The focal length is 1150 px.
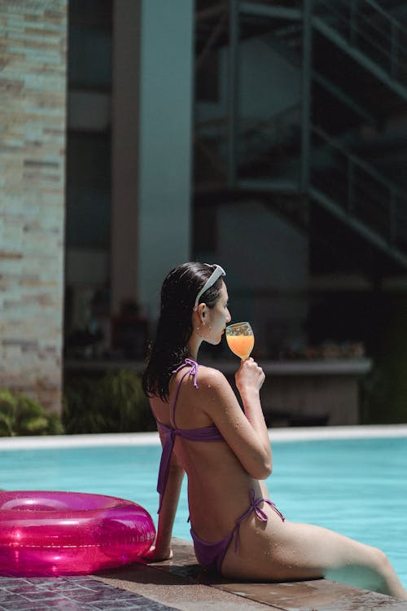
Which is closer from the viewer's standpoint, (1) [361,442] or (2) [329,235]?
(1) [361,442]

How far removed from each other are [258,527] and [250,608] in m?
0.37

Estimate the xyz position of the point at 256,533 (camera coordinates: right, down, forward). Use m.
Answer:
(0.18, 0.79, 3.98)

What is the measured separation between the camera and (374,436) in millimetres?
12367

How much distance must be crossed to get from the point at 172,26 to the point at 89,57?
117 centimetres

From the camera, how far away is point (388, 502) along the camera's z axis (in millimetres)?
8789

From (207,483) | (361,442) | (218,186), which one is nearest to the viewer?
(207,483)

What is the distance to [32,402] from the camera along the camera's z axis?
12000 mm

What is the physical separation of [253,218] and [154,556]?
10205mm

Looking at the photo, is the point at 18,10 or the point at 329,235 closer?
the point at 18,10

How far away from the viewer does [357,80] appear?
15.0 metres

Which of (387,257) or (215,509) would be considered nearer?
(215,509)

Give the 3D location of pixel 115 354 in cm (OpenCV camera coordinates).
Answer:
(-102, 57, 1330)

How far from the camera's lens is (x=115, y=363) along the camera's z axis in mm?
13312

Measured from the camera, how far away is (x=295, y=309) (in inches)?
569

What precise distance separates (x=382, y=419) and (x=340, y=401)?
0.69 metres

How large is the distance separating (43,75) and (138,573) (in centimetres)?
895

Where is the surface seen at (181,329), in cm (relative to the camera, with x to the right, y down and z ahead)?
(-8, 9, 415)

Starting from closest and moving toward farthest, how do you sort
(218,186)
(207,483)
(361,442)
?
1. (207,483)
2. (361,442)
3. (218,186)

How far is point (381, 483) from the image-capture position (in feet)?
32.0

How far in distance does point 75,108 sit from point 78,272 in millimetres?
1909

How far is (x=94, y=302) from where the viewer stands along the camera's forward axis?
13.3 metres

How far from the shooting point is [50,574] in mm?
4367
